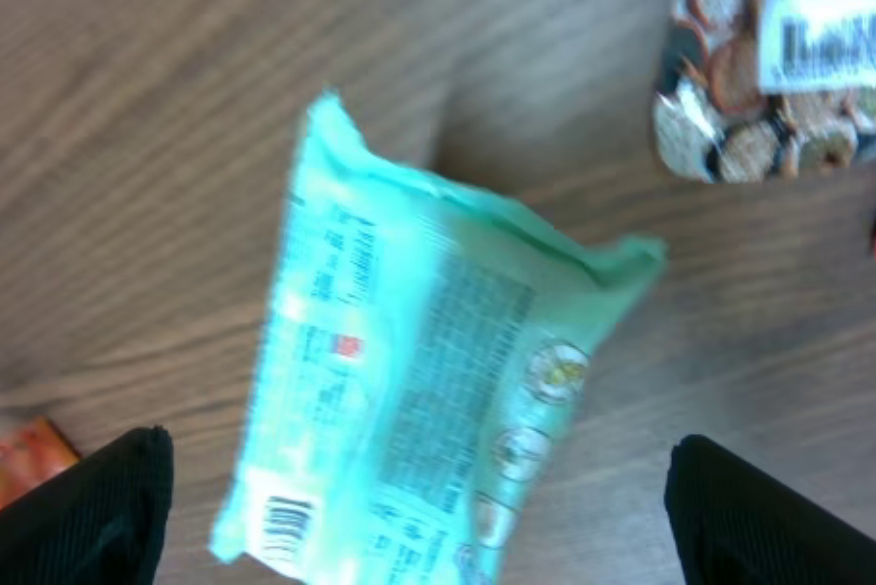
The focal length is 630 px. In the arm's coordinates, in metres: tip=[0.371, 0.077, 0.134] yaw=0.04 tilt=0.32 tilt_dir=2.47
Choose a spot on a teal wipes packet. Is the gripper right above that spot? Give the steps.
Teal wipes packet: pixel (444, 311)
Spot straight below the gripper: (470, 360)
Offset right in the picture: about -0.006 m
Offset up in the picture: about 0.010 m
Picture right, in the arm's axes = (cos(yaw), sin(yaw)) = (cos(0.04), sin(0.04)) = (0.999, 0.040)
Picture up, in the arm's axes = (-sin(yaw), cos(yaw)) = (-0.040, 0.999)
Move = offset right * picture right + offset up * picture up = -0.006 * (0.999, 0.040) + 0.010 * (-0.040, 0.999) = (-0.006, 0.010) m
Goal = tip + move = (0.371, 0.077) + (-0.006, 0.010) = (0.365, 0.087) m
Distance to move = sqrt((-0.006)^2 + 0.010^2) = 0.012 m
Lined up (within 0.02 m)? 0.012 < 0.02, so yes
